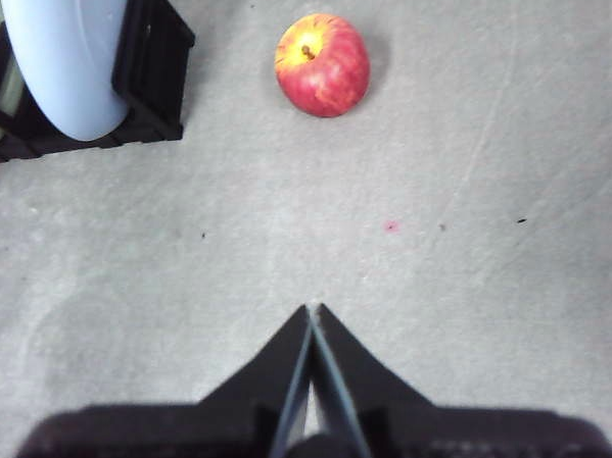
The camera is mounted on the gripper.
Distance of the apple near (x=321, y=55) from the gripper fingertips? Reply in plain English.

Measured at the fingertips, my distance to the apple near (x=321, y=55) is 25.9cm.

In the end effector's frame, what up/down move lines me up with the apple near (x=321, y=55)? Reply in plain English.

The up/down offset of the apple near (x=321, y=55) from the tool axis, in the gripper's frame, is 6.7cm up.

